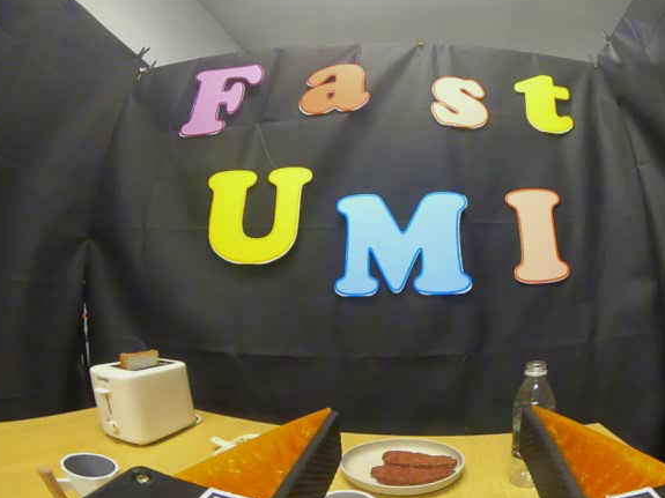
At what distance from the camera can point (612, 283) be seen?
2.553 ft

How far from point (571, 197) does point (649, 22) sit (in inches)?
28.05

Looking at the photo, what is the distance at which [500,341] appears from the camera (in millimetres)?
841

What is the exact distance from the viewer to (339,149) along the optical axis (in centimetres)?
107.7

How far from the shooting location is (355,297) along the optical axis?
961 millimetres

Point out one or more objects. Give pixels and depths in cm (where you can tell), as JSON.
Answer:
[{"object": "white plate", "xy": [400, 465], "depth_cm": 51.8}, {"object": "clear plastic bottle", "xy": [537, 392]}, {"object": "white cup", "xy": [87, 472]}, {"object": "white toaster", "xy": [141, 399], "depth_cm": 63.8}]

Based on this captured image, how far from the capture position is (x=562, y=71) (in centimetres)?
98.5

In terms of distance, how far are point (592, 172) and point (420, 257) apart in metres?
0.581

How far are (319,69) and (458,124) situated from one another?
54.1 cm

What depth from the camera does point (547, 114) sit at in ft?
3.141

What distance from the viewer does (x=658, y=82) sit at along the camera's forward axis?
25.42 inches

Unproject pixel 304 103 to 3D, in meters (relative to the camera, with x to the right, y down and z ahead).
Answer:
(-0.115, -0.537, 1.155)

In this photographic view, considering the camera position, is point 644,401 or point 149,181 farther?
point 149,181

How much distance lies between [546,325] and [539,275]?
150mm

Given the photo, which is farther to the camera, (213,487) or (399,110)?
(399,110)

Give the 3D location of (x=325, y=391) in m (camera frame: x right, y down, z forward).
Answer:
(-0.035, 0.417, 0.923)

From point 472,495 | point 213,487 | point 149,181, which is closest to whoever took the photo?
point 213,487

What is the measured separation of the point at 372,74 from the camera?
3.696ft
